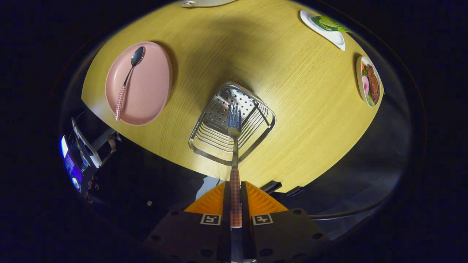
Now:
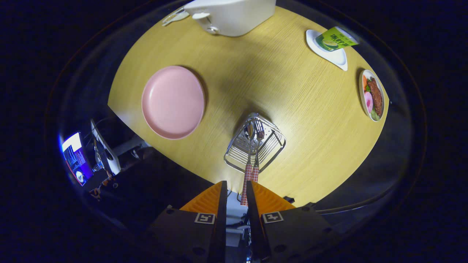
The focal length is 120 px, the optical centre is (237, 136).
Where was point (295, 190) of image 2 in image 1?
[282, 173]
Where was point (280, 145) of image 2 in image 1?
[267, 125]
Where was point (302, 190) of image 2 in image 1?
[290, 174]
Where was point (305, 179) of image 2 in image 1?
[293, 162]
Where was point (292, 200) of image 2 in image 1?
[279, 184]
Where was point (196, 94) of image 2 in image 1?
[160, 68]
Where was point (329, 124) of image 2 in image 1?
[322, 101]
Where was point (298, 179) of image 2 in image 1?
[286, 163]
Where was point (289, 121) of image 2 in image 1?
[276, 94]
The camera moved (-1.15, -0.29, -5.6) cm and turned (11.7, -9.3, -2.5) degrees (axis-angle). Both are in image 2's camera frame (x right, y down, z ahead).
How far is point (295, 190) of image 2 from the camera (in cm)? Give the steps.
In image 1: (282, 173)
Lens distortion: too large to triangulate
Depth: about 34.8 cm
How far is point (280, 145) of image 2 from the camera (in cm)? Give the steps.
In image 1: (267, 125)
Lens distortion: small
Corrected for the turn = (267, 125) rotated by (-11.7, 9.3, 2.5) degrees = (289, 152)
Disparity in x = 289 - 280 = 9 px, too small to triangulate
Depth: about 27.8 cm
